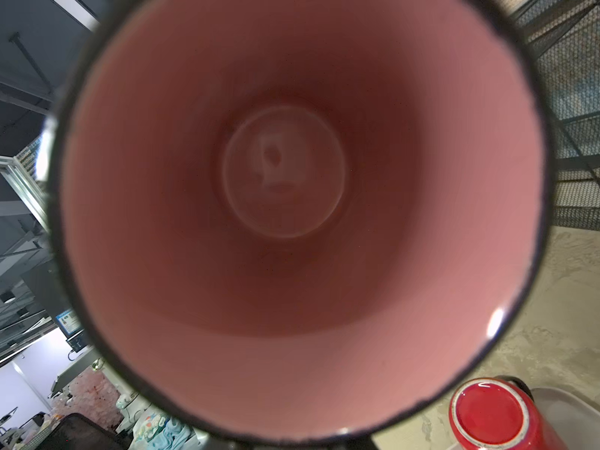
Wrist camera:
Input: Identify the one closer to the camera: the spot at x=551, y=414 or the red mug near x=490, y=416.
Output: The red mug near x=490, y=416 is the nearer one.
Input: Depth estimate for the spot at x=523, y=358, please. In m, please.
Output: Close to 0.387 metres.
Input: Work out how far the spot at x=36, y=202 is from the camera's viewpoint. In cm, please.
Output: It's about 68.5 centimetres away.
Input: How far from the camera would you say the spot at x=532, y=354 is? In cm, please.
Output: That's 38.4 centimetres.
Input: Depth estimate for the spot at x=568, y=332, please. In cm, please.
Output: Depth: 37.8 centimetres.
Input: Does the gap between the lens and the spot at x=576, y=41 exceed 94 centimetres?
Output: no
